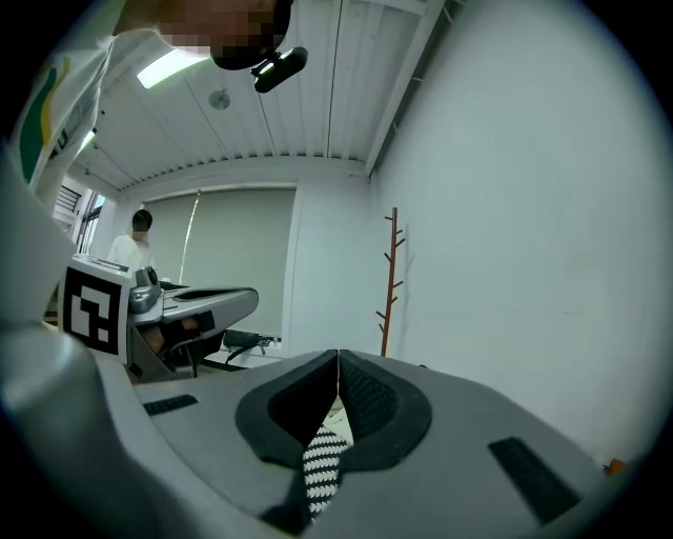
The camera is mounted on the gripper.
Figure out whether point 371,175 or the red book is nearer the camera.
red book not found
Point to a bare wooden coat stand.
390,279
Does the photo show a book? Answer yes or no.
no
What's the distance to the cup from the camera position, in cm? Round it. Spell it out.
not found
